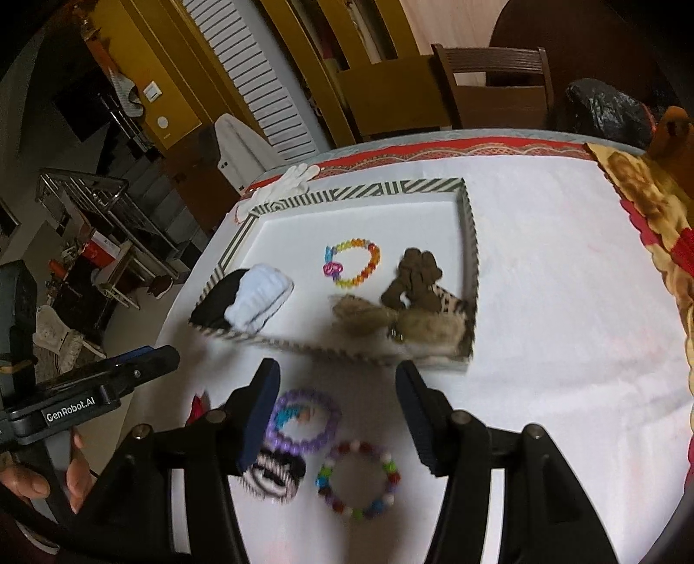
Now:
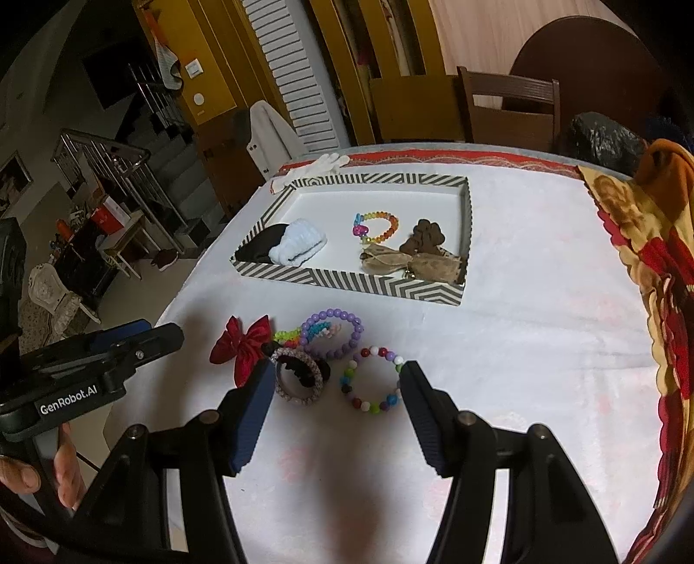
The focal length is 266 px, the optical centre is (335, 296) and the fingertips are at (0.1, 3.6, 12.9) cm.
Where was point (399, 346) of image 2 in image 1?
[387, 438]
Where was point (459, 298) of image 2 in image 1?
[465, 368]
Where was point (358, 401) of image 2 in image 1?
[340, 504]
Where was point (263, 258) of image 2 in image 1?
[219, 322]
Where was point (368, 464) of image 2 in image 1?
out of view
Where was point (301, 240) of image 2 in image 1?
[258, 296]
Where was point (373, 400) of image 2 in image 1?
[356, 504]
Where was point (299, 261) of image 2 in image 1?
[261, 321]
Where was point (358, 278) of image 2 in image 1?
[330, 348]
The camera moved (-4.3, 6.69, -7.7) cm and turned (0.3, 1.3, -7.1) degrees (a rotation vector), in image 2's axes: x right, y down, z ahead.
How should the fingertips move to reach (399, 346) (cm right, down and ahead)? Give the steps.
In image 1: (387, 438)
Lens distortion: too large to triangulate
Estimated depth ≈ 26.5 cm
Right of the camera ≈ 6.6 cm
Down from the camera ≈ 5.1 cm
From the fingertips = (right, down, depth) − fingertips = (6.6, 5.1, 26.5) − (0.1, 3.6, 12.9) = (6.5, 1.5, 13.6) cm
Would closing now pinch that exact spot? no
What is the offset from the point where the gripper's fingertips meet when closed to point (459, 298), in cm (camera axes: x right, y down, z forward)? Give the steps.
In image 1: (465, 368)
Lens distortion: too large to triangulate
Estimated depth ≈ 25.9 cm
Right of the camera ≈ 13.0 cm
Down from the camera ≈ 0.2 cm
From the fingertips = (right, down, depth) − fingertips = (13.0, 0.2, 25.9) − (0.1, 3.6, 12.9) = (12.9, -3.4, 13.0) cm
Would closing now pinch that exact spot? no
